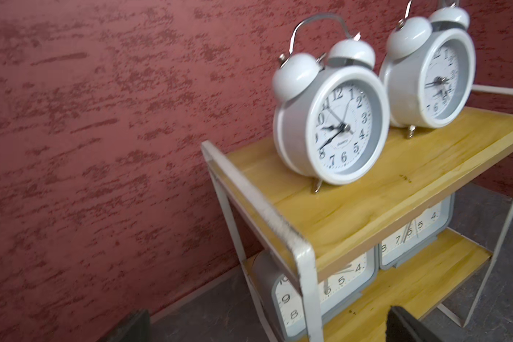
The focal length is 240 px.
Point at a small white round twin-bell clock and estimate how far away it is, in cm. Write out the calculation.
Location: (332, 112)
Edges: (274, 114), (383, 85)
Apparent size = sqrt((383 - 274)^2 + (114 - 85)^2) = 113 px
True size: about 8.3 cm
Depth = focal length * true size / apparent size = 240 * 8.3 / 113 = 17.6 cm
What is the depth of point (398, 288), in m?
0.313
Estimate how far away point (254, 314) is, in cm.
48.7
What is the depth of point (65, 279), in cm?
43.3
